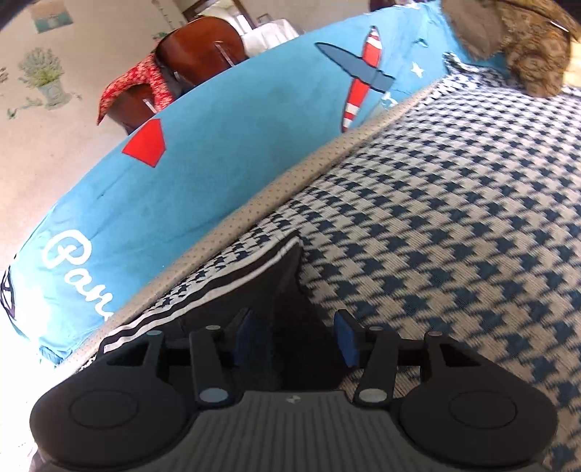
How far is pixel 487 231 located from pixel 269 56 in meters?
0.33

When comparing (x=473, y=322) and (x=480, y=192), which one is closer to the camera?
(x=473, y=322)

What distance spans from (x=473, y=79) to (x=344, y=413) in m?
0.55

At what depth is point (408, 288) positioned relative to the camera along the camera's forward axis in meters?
0.16

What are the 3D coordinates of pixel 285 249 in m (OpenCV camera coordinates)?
(-0.007, -0.003, 0.233)

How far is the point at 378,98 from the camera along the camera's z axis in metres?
0.34

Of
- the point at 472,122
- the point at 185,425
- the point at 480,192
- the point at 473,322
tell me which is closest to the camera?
the point at 185,425

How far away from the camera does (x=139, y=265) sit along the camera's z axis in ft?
0.96

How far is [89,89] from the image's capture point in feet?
3.19

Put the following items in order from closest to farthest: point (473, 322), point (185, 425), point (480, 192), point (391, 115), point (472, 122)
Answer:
point (185, 425) < point (473, 322) < point (480, 192) < point (472, 122) < point (391, 115)

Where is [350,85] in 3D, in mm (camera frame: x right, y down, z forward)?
(81, -235, 322)

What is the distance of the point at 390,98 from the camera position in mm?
340

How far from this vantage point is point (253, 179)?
1.032 feet

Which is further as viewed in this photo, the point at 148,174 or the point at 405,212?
the point at 148,174

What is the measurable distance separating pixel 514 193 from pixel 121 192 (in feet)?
1.30

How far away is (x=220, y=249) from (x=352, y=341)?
0.735ft

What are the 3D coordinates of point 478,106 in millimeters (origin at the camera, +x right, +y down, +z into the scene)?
(248, -195, 258)

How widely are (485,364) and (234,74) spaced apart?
0.37 metres

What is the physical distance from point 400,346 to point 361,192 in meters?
0.18

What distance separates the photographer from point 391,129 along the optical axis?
0.31 m

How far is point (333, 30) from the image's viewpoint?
0.30 m

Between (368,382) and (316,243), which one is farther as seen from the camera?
(316,243)

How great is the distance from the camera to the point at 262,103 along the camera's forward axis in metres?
0.30
